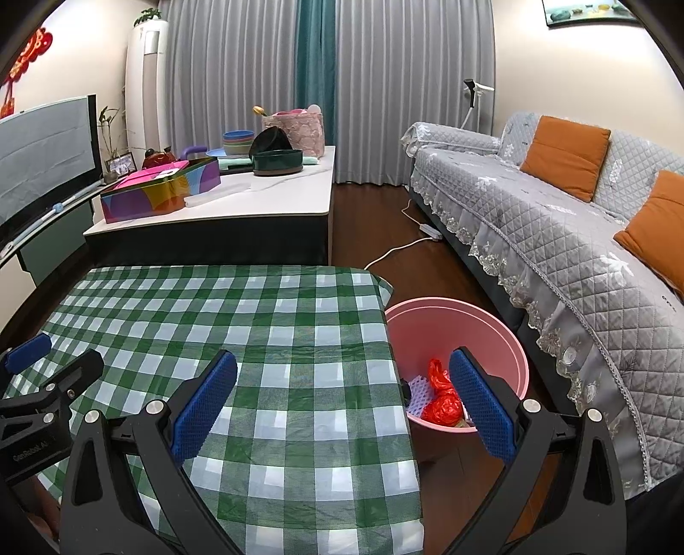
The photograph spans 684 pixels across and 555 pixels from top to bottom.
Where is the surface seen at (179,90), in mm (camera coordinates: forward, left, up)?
(1541, 1446, 1697)

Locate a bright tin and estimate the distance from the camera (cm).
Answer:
(158,197), 39.8 cm

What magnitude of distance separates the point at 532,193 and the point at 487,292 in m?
0.372

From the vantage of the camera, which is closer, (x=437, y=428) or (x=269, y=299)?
(x=437, y=428)

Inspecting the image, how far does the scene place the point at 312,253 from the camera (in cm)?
43.6

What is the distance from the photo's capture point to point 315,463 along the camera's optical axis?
18.9 cm

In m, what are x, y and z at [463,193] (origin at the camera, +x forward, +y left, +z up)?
(0.923, -0.484, 0.347)

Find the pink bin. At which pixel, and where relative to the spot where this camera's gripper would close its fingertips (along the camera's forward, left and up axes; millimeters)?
(496, 337), offset (252, -260, -61)

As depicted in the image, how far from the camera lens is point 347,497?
16.2 centimetres

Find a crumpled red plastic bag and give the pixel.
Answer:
(443, 401)

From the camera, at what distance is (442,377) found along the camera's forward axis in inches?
17.59

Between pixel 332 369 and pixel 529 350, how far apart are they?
61.0 centimetres

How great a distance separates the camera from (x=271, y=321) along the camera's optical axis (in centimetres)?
33.7

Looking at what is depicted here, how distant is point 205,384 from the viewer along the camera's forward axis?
0.081 metres

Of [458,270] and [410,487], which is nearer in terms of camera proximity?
[410,487]

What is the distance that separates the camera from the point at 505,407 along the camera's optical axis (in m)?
0.066

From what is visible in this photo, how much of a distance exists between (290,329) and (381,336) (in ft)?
0.377

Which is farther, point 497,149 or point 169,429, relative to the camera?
point 497,149

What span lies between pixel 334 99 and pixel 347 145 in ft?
1.397

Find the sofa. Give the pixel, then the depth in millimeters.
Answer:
(556, 239), 457 millimeters

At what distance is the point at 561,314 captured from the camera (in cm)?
43.3
